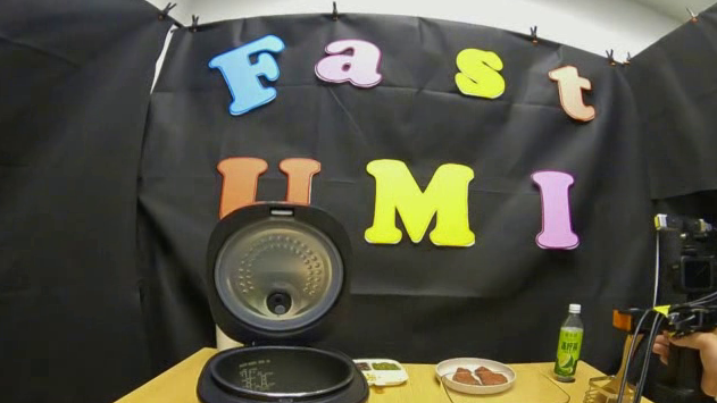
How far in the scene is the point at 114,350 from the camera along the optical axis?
78.6 centimetres

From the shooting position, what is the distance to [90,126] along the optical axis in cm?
82.3

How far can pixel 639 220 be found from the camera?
1073 millimetres

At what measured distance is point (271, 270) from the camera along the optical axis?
521mm

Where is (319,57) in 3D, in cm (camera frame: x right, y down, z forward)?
(-13.1, -59.4, 119.7)

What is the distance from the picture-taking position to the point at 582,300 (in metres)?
1.040

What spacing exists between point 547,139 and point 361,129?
66.5 cm

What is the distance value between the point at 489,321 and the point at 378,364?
1.421 feet

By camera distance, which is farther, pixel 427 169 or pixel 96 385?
pixel 427 169

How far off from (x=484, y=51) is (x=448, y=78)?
0.246 meters

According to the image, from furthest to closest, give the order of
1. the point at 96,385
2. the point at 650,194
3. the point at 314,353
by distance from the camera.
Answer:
the point at 650,194
the point at 96,385
the point at 314,353

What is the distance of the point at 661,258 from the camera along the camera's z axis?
1014 millimetres

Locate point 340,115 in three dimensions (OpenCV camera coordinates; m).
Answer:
(-0.057, -0.325, 1.161)

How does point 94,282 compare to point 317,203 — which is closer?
point 94,282

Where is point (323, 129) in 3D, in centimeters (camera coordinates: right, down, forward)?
(-11.0, -26.5, 114.5)

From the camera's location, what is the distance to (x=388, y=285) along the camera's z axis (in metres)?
1.051

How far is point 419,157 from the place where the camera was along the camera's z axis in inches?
45.43

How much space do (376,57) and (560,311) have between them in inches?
46.54

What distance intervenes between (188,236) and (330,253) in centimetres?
66.9

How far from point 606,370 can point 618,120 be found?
1.121 m

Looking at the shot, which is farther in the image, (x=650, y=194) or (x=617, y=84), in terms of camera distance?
(x=617, y=84)

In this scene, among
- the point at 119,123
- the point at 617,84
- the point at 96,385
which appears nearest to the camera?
the point at 96,385

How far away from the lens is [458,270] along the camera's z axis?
1.078m
